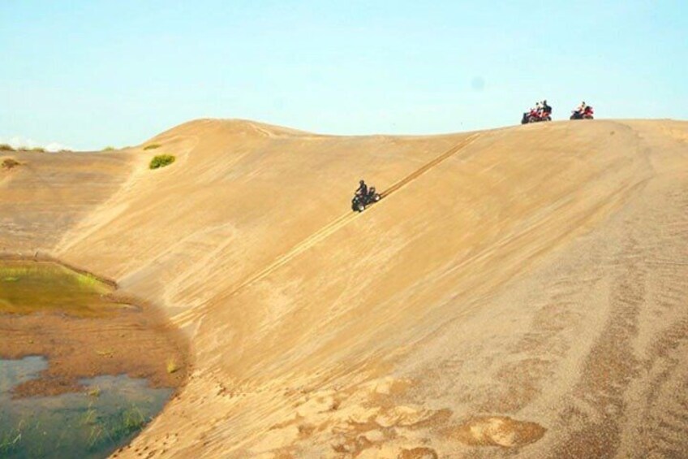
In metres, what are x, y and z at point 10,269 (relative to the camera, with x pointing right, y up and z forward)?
(-17.66, -2.11, 30.45)

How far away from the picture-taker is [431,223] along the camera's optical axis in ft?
71.9

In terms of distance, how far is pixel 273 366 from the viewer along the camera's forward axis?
14000 millimetres

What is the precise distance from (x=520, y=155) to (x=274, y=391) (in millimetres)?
18477

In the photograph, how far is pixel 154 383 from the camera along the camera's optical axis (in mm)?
16312

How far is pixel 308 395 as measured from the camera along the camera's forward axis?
921 centimetres

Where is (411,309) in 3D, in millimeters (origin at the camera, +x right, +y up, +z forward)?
(1541, -1809, 13062)

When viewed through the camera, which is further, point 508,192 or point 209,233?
point 209,233

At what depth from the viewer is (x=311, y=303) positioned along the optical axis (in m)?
18.8

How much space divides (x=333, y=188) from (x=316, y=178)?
299 cm

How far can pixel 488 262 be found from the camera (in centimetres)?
1379

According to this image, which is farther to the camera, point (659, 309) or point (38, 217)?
point (38, 217)

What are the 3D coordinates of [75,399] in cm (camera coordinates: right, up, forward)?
(-696, -440, 1491)

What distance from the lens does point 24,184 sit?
43.0 m

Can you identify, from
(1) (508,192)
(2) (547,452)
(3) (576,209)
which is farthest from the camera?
(1) (508,192)

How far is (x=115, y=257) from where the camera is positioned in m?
32.5

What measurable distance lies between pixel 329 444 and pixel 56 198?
136ft

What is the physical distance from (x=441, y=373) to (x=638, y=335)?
2598 mm

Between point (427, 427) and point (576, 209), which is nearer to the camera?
point (427, 427)

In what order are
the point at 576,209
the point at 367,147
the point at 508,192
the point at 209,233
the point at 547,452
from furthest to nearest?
the point at 367,147
the point at 209,233
the point at 508,192
the point at 576,209
the point at 547,452

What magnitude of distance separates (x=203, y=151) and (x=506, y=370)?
46.2 m

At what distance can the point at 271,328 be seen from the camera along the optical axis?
17.8 meters

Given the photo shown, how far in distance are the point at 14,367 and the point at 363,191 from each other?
15495 mm
